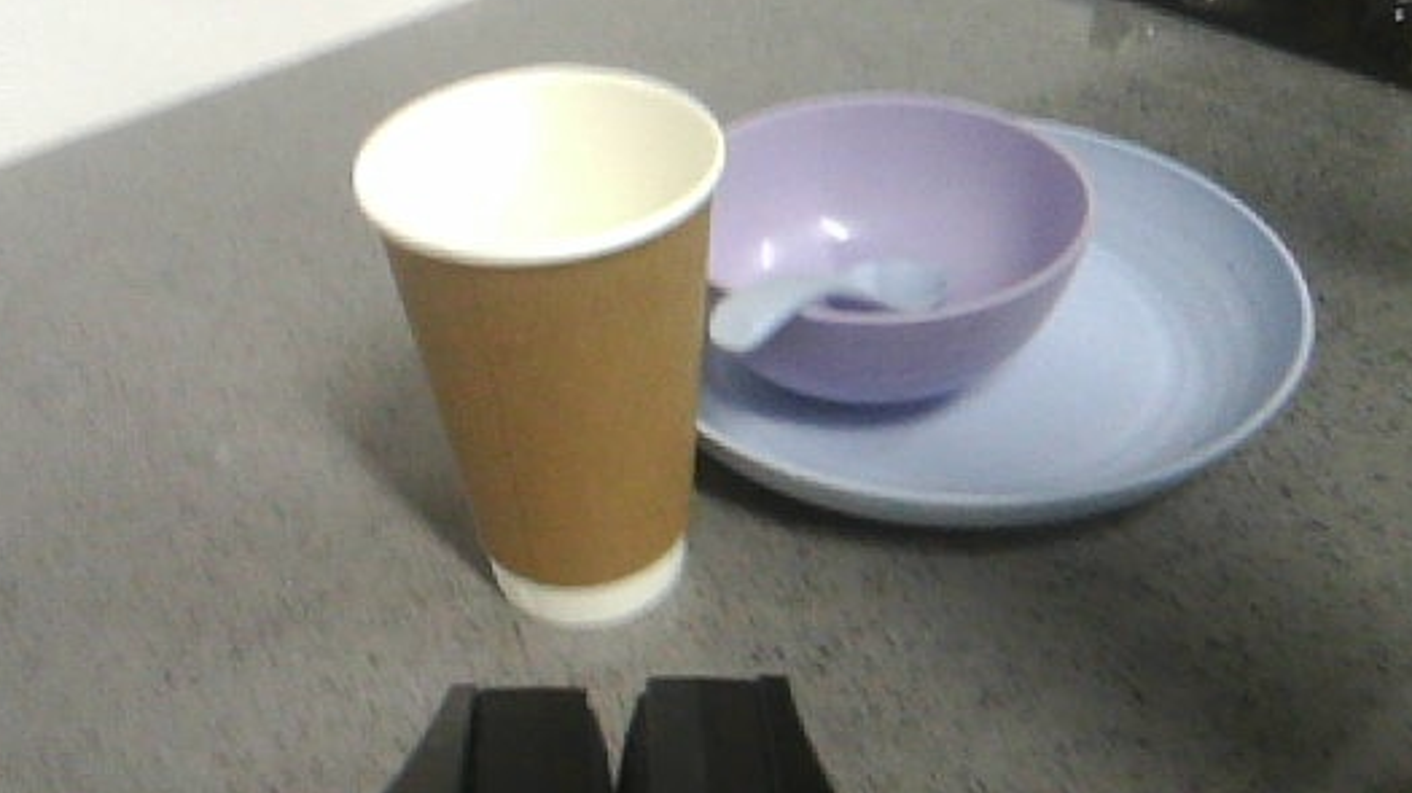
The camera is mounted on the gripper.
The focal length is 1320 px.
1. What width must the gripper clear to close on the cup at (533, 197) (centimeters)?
7.3 cm.
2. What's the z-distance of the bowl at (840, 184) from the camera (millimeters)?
484 mm.
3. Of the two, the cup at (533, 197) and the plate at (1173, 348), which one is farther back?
The plate.
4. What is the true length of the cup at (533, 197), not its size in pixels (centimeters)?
14.7 cm.
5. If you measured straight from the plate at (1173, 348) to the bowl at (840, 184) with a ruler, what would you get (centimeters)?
12.8 cm.
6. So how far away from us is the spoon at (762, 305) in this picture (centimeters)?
36.4 cm.
